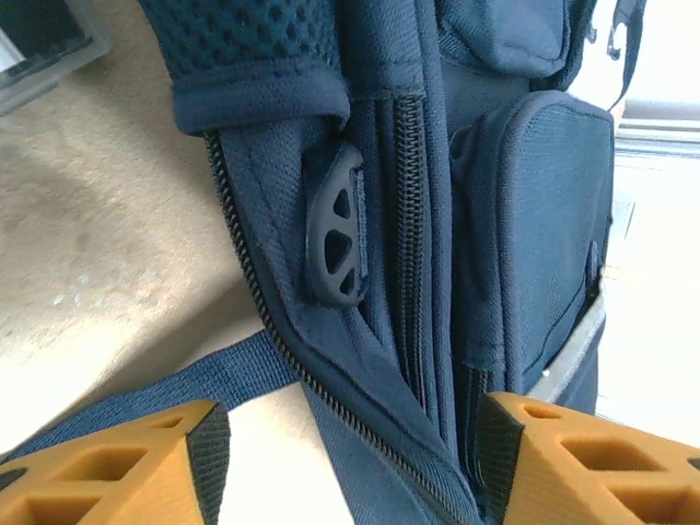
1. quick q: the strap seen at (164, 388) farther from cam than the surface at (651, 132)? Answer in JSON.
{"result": false}
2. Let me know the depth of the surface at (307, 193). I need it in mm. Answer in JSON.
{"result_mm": 84}
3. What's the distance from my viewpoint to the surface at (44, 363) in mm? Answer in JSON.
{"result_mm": 111}
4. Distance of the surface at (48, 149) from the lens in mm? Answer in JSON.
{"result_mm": 100}
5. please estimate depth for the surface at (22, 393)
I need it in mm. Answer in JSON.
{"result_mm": 108}
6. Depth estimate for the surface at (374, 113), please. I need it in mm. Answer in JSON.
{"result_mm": 96}
